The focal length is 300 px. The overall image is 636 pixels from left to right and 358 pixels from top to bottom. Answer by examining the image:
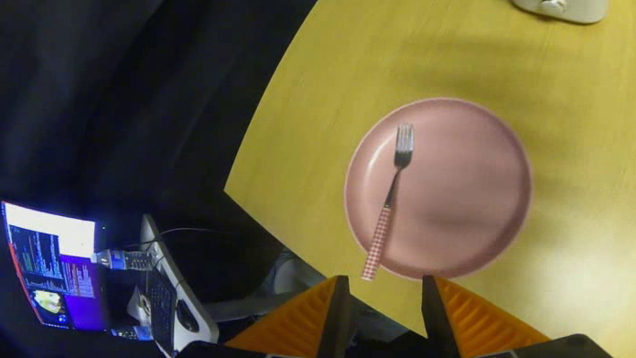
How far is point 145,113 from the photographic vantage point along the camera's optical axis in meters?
0.755

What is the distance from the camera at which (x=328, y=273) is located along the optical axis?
1.264 feet

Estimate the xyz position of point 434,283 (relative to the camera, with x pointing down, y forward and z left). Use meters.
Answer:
(0.058, 0.127, -0.053)

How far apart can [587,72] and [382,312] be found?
40.4cm

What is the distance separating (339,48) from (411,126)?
0.755 ft

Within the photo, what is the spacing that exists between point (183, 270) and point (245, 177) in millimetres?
677

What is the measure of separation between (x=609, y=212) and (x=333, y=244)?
0.327 m

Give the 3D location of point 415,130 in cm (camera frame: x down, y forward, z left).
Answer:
(-6.4, 32.3, -11.0)

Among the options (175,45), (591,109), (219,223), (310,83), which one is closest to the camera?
(591,109)

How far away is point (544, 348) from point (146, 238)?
0.975m

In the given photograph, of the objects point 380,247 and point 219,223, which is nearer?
point 380,247

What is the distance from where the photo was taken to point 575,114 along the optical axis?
0.703ft

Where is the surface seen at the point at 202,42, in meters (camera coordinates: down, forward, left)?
(-0.439, 0.751, 0.362)

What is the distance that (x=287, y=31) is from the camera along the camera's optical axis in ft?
2.813

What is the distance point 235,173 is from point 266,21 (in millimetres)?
595

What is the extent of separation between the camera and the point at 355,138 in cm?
39.3

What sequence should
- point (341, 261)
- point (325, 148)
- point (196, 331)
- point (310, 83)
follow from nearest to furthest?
point (341, 261) → point (325, 148) → point (310, 83) → point (196, 331)

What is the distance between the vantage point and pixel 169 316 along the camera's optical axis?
67.8 centimetres

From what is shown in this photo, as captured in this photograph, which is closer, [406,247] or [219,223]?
[406,247]

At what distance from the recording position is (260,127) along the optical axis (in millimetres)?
531

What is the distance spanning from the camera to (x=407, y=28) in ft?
1.217

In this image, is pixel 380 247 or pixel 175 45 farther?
pixel 175 45

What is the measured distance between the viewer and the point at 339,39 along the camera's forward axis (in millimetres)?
457
